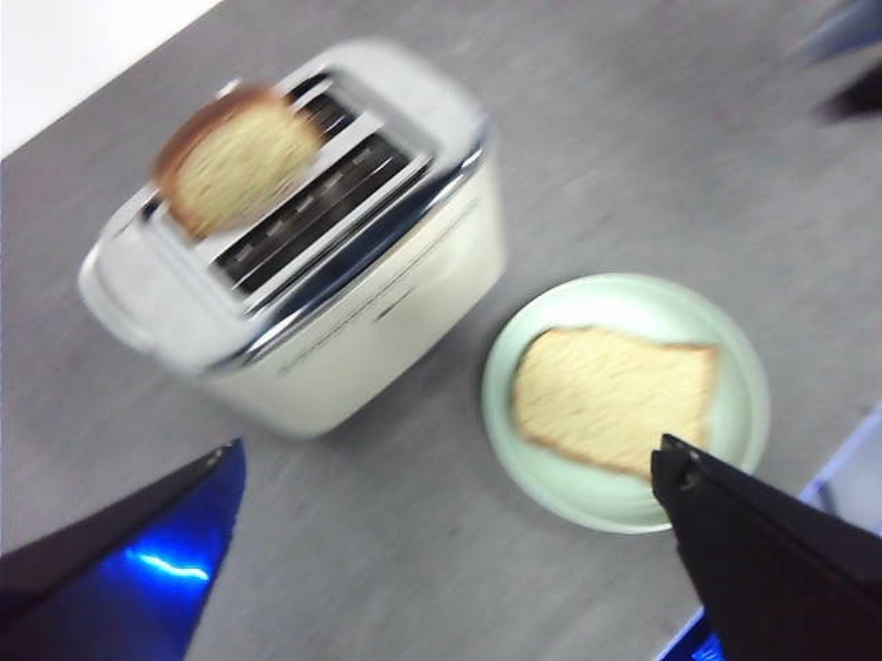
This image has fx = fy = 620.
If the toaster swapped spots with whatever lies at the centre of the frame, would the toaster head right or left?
right
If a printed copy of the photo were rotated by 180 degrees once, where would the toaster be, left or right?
right
